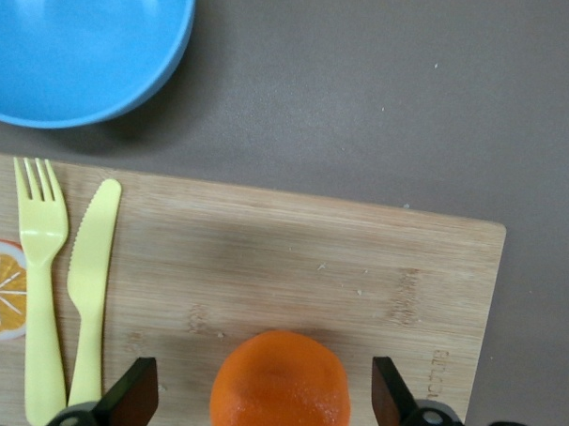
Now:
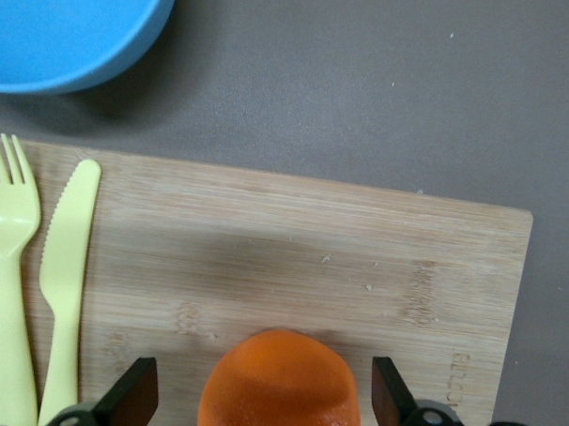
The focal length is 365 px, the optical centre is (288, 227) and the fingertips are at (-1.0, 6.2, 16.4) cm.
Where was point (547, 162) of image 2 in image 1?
[521, 180]
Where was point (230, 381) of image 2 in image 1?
[237, 374]
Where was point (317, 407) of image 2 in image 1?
[313, 397]
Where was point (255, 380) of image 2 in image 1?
[260, 374]
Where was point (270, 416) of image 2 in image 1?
[273, 404]
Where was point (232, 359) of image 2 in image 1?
[239, 356]
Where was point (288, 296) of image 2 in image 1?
[288, 300]
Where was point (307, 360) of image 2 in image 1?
[304, 357]
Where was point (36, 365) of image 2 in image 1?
[65, 360]
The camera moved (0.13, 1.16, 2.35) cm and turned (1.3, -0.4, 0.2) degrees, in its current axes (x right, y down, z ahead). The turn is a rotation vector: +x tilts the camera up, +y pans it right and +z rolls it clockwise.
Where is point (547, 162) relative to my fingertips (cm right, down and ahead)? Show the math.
In image 1: (521, 180)
Lens distortion: small
Without the rotation = (521, 180) rotated by (-1.3, 0.4, -0.2) degrees = (524, 187)
Shift in y = 187 − 162 = 25 px
Pixels from centre = 187 − 227 = -40 px
Depth = (focal length × move down − pixels from centre × move ahead) ÷ shift = (365 × 1.16 − (-40) × 2.35) ÷ 25 = (423.4 − (-94)) ÷ 25 = 517.4 ÷ 25 = 20.7 cm
Right of the camera ≈ 14.9 cm
Down from the camera ≈ -3.7 cm
Offset = (right, down, depth) − fingertips = (14.9, -3.7, 20.7) − (-1.0, 6.2, 16.4) = (15.9, -9.9, 4.3) cm
Between the fingers? no
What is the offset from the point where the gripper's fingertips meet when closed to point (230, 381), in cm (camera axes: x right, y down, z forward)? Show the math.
In image 1: (237, 374)
Lens distortion: small, but the point shifts too little to triangulate reliably
Depth by eye ≈ 15.7 cm
Right of the camera = (x − centre x) × depth ÷ focal length = (230 − 288) × 15.7 ÷ 365 = -2.5 cm
Down from the camera = (y − centre y) × depth ÷ focal length = (381 − 227) × 15.7 ÷ 365 = 6.6 cm
Offset = (right, down, depth) − fingertips = (-2.5, 6.6, 15.7) − (-1.0, 6.2, 16.4) = (-1.5, 0.4, -0.7) cm
Between the fingers? yes
